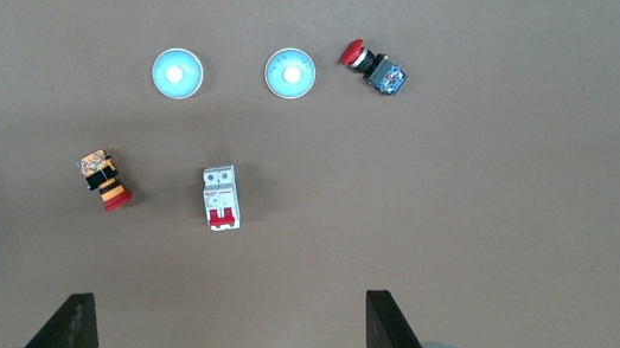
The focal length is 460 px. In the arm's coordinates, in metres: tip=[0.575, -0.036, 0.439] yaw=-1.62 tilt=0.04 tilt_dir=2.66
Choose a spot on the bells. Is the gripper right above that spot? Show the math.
Bells: pixel (174, 73)
Spot straight below the gripper: (254, 128)
Offset right in the picture ≈ -0.096 m
Offset up in the picture ≈ 0.073 m
Picture right, in the arm's axes = (cos(yaw), sin(yaw)) = (cos(-1.62), sin(-1.62)) = (-0.049, -0.999)
Picture up, in the arm's axes = (-sin(yaw), cos(yaw)) = (0.999, -0.049)
Move = offset right * picture right + offset up * picture up = -0.096 * (-0.049, -0.999) + 0.073 * (0.999, -0.049) = (0.078, 0.092) m
New position = tip + move = (0.575, -0.036) + (0.078, 0.092) = (0.653, 0.056) m
Distance to move = sqrt(0.078^2 + 0.092^2) = 0.121 m
Lined up (within 0.02 m)? 0.121 >= 0.02, so no
